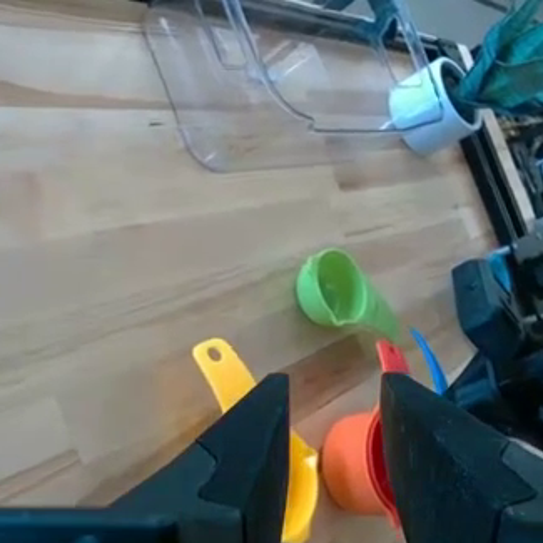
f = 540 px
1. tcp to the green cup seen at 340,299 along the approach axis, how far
36.0 cm
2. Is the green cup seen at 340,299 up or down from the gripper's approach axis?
down
